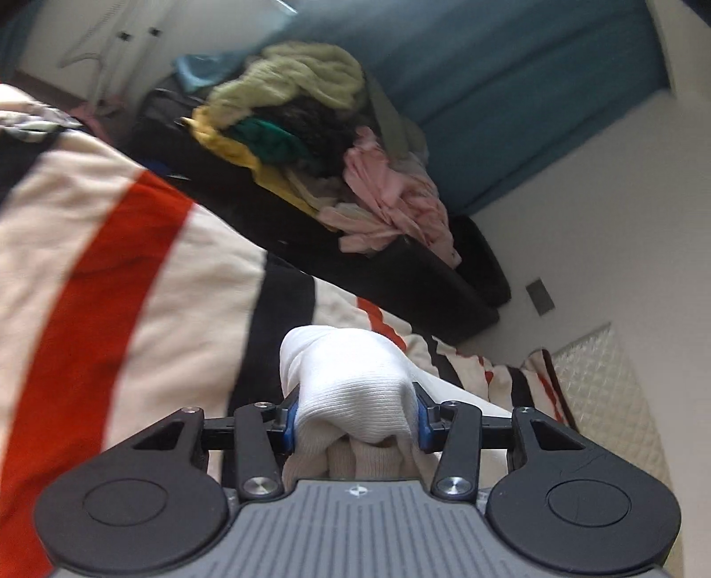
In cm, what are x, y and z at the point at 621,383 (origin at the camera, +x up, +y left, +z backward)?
(-26.1, -93.6, -89.6)

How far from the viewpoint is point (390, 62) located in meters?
1.047

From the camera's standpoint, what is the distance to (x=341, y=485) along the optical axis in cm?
6.3

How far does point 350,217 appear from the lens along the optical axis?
100.3 centimetres

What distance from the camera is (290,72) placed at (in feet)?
2.701

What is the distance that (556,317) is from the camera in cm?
124.4

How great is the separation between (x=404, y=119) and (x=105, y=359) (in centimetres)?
128.9

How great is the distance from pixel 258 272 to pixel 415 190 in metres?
0.906

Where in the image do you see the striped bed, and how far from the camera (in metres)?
(133, 276), 0.281 metres

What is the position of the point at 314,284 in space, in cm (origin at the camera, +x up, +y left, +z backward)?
(3.9, 6.9, -49.0)

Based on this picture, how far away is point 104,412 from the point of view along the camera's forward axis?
0.205 metres

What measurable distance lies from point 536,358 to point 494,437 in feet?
3.729

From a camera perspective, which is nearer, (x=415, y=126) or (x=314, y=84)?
(x=314, y=84)

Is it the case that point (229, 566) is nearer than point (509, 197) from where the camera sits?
Yes

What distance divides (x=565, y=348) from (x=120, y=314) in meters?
1.332

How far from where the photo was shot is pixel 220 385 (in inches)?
12.17

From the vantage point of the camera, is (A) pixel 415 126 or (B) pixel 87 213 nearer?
(B) pixel 87 213

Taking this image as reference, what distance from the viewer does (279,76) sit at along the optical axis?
0.808 m
